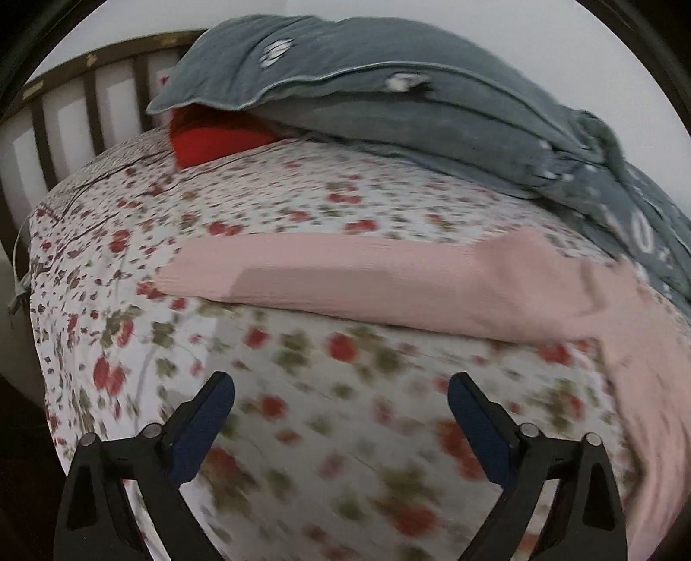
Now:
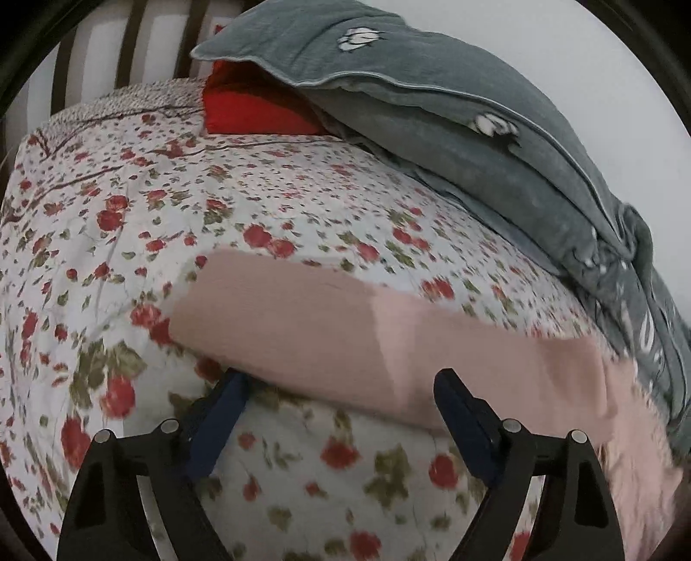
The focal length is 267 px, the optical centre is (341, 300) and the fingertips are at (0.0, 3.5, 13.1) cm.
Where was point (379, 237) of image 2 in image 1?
[312, 204]
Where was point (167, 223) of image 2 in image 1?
[156, 237]
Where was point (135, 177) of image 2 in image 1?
[130, 216]
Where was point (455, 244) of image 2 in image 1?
[391, 191]
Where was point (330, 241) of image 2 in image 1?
[270, 216]
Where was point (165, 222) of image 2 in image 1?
[154, 236]
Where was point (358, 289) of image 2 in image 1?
[283, 238]
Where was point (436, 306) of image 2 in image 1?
[351, 237]
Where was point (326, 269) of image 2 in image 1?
[263, 233]
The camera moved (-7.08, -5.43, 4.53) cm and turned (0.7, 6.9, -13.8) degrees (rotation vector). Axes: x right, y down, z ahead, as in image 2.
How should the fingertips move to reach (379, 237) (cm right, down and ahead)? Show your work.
Match in image 1: (312, 204)
Lens distortion: small
Corrected for the turn = (312, 204) rotated by (-0.7, -6.9, 13.8) degrees = (303, 198)
Shift in x = 303 - 379 = -76 px
Pixels from centre = 303 - 341 = -38 px
Depth = (focal length * move right - pixels from centre * move ahead) / shift = (267 * (-7.08) - (-38) * 4.53) / (-76) = (-1890.36 - (-172.14)) / (-76) = -1718.22 / (-76) = 22.6 cm
Right of the camera ≈ 3.3 cm
Down from the camera ≈ -5.5 cm
From the fingertips = (right, down, depth) - fingertips = (3.3, -5.5, 22.6) - (0.0, 3.5, 13.1) = (3.3, -9.0, 9.5) cm
Between the fingers? no
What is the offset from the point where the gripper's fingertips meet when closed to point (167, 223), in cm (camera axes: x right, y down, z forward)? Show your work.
Match in image 1: (156, 237)
Lens distortion: too large to triangulate
Depth by eye ≈ 14.8 cm
Right of the camera ≈ -11.8 cm
Down from the camera ≈ -5.2 cm
From the fingertips = (right, down, depth) - fingertips = (-11.8, -5.2, 14.8) - (0.0, 3.5, 13.1) = (-11.8, -8.7, 1.7) cm
Between the fingers? no
